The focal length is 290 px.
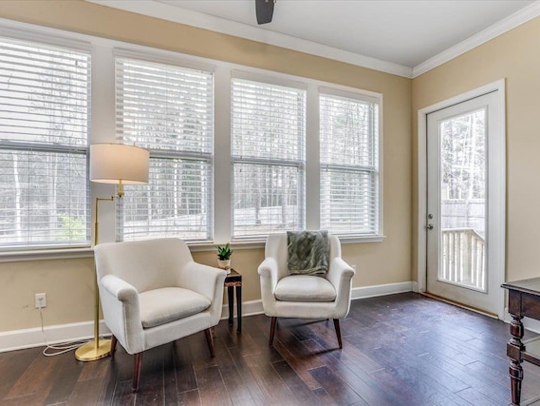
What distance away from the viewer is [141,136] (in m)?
2.61

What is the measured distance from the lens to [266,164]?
3061mm

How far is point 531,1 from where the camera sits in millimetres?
2511

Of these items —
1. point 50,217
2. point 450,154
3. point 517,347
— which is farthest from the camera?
point 450,154

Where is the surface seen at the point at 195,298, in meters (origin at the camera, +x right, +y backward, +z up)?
(-0.53, -2.06, -0.67)

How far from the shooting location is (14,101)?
2245 millimetres

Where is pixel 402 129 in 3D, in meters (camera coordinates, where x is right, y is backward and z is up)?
(1.71, -3.76, 0.94)

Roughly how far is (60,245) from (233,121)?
185cm

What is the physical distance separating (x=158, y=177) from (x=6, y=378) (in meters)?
1.70

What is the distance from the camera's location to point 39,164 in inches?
91.4

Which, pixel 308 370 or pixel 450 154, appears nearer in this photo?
pixel 308 370

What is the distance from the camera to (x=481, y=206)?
305 centimetres

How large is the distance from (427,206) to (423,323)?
152 cm

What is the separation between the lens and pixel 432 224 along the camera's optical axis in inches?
141

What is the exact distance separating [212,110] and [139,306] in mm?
1866

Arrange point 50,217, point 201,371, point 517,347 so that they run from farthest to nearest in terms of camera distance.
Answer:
1. point 50,217
2. point 201,371
3. point 517,347

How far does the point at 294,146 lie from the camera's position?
3.19 m

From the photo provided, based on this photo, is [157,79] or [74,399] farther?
[157,79]

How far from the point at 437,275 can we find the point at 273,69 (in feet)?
10.0

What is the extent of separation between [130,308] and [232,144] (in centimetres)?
176

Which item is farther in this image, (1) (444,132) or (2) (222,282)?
(1) (444,132)

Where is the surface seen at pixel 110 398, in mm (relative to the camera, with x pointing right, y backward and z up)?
(-904, -1654, -1108)

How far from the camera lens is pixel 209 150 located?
285 cm
